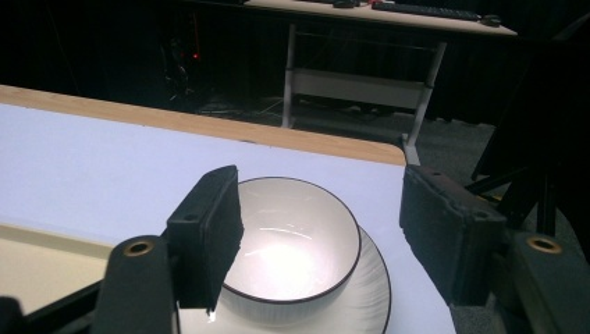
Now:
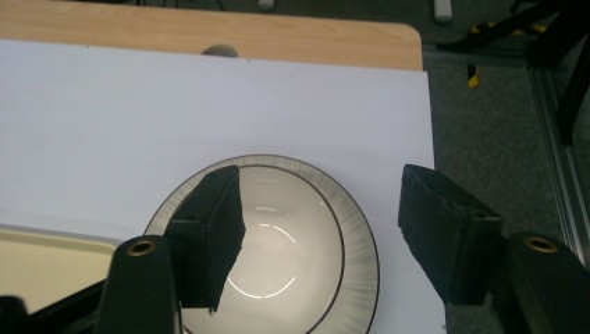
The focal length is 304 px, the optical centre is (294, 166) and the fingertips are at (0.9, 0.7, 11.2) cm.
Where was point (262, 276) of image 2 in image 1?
[274, 287]
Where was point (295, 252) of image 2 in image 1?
[308, 268]
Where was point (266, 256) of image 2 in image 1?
[279, 270]
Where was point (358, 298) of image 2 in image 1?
[371, 312]
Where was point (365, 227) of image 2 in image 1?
[373, 251]
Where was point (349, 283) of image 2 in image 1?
[361, 300]
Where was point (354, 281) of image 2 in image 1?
[365, 299]
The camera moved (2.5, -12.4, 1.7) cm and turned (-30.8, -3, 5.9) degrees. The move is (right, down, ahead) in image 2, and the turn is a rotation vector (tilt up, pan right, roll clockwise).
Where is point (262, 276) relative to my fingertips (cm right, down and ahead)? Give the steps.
Same point in image 1: (274, 287)
Lens distortion: small
Corrected for the turn = (274, 287) rotated by (30.8, 3, -5.9) degrees = (295, 118)
Parallax in y = 118 - 276 = -158 px
Pixels from centre = 118 - 166 = -48 px
Depth = (focal length * move down - pixels from centre * move ahead) / parallax = (304 * (-12.4) - (-48) * 1.7) / (-158) = (-3769.6 - (-81.6)) / (-158) = -3688 / (-158) = 23.3 cm
Right of the camera = (x - centre x) * depth / focal length = (262 - 294) * 23.3 / 304 = -2.5 cm
Down from the camera = (y - centre y) * depth / focal length = (276 - 166) * 23.3 / 304 = 8.4 cm
From the fingertips = (right, down, depth) - fingertips = (-2.5, 8.4, 23.3) - (0.9, 0.7, 11.2) = (-3.4, 7.7, 12.1) cm
Is that point where the fingertips would close? no
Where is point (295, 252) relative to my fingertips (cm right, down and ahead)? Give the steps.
Same point in image 1: (308, 268)
Lens distortion: small
Corrected for the turn = (308, 268) rotated by (30.8, 3, -5.9) degrees = (325, 98)
Parallax in y = 98 - 252 = -154 px
Pixels from centre = 98 - 166 = -68 px
Depth = (focal length * move down - pixels from centre * move ahead) / parallax = (304 * (-12.4) - (-68) * 1.7) / (-154) = (-3769.6 - (-115.6)) / (-154) = -3654 / (-154) = 23.7 cm
Right of the camera = (x - centre x) * depth / focal length = (295 - 294) * 23.7 / 304 = 0.1 cm
Down from the camera = (y - centre y) * depth / focal length = (252 - 166) * 23.7 / 304 = 6.7 cm
From the fingertips = (right, down, depth) - fingertips = (0.1, 6.7, 23.7) - (0.9, 0.7, 11.2) = (-0.8, 6.0, 12.5) cm
Is that point where the fingertips would close? no
